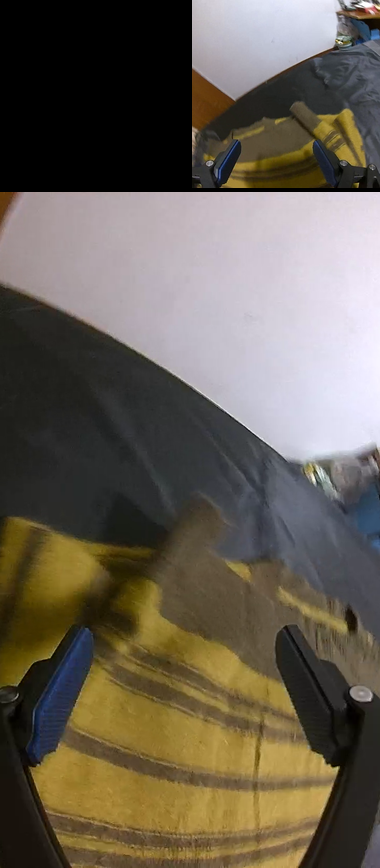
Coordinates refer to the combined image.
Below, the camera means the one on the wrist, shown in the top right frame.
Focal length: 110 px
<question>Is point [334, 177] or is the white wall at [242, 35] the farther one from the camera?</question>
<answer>The white wall at [242, 35]</answer>
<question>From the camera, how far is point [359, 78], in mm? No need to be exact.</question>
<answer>234 mm</answer>
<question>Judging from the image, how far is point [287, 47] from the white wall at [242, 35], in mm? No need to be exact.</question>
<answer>621 mm</answer>
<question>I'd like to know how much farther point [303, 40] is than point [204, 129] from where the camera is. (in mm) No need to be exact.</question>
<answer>776 mm</answer>
